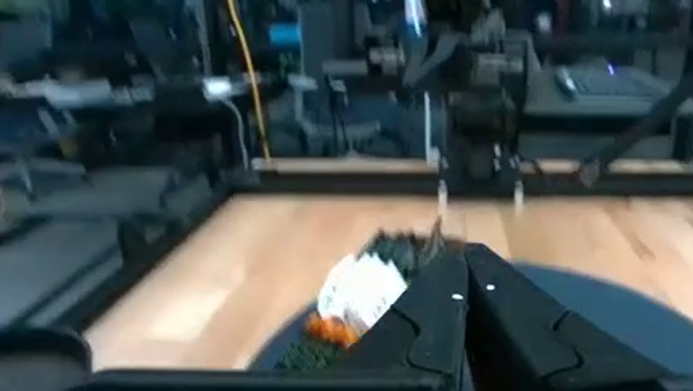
is the spot at x=367, y=282 behind the spot at x=5, y=230 depth-wise
no
how far between the spot at x=566, y=76 and the spot at x=367, y=282
I need it in m.
1.05
Estimate how far from the lens the spot at x=126, y=187 is. I need it in m.
3.48
How far off is the spot at x=500, y=82 from whoever took this picture? I need it in m.
0.51
If you measured straight from the spot at x=71, y=266 to the spot at x=5, y=230 with a ruler, what would you get? I need it in m.
0.71
What's the 3D distance the spot at x=500, y=82 to the spot at x=259, y=209? I need it in m.
0.38
camera to the spot at x=566, y=76 distance pls
I need it in m.
1.21
1 meter — is the spot at x=71, y=266 closer than that to the camera?
no
